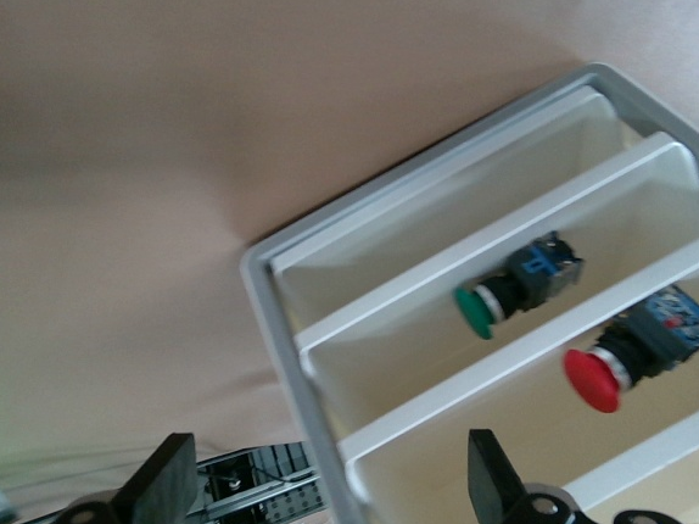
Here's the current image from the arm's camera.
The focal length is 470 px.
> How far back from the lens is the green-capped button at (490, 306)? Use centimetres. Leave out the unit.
29.1
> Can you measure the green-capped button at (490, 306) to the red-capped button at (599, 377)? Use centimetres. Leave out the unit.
7.3
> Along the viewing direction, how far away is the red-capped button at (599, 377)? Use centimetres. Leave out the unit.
24.3
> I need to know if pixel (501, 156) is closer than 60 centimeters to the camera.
Yes.
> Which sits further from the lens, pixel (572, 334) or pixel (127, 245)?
pixel (127, 245)
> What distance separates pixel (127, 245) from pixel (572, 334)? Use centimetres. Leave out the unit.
26.0
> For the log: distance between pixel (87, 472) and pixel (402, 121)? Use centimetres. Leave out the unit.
50.4
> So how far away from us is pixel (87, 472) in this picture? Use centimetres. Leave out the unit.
52.0
